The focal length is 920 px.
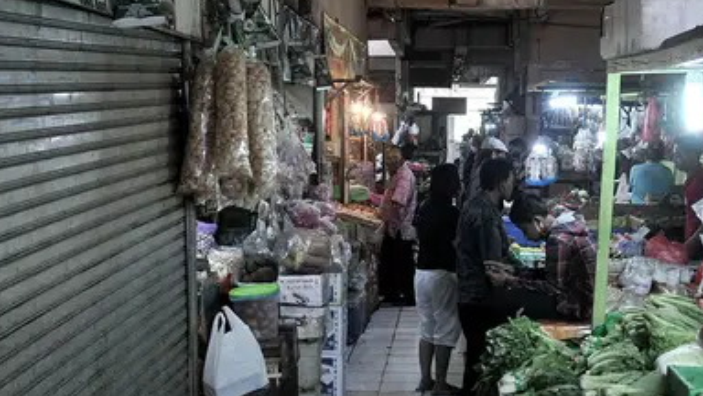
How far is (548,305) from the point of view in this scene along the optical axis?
7.83m

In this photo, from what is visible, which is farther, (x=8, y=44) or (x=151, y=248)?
(x=151, y=248)

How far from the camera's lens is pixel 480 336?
798cm

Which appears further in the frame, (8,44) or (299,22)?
(299,22)

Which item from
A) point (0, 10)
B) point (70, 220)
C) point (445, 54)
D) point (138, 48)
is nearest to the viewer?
point (0, 10)

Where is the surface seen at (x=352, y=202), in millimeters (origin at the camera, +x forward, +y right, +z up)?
(12814, 22, -68)

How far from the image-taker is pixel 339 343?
815 cm

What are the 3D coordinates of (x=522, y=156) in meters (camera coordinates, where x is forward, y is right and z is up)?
(17.63, 3.29, 0.79)

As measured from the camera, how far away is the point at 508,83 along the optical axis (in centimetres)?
2420

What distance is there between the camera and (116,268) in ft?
14.4

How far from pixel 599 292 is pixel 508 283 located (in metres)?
1.56

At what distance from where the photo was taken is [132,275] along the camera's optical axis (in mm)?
4628

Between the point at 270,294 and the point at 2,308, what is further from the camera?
the point at 270,294

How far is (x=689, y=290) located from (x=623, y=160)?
9.75 metres

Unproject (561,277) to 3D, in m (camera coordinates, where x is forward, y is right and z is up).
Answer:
(8.76, 2.02, -0.77)

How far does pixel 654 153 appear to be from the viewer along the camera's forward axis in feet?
46.9

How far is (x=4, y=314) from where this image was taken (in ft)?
10.6

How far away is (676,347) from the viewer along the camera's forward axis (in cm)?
554

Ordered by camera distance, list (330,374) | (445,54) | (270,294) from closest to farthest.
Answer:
1. (270,294)
2. (330,374)
3. (445,54)

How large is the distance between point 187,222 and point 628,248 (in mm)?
5506

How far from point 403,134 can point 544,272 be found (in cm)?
1033

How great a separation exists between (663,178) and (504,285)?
5.73 m

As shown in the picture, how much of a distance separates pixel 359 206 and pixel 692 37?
8309mm
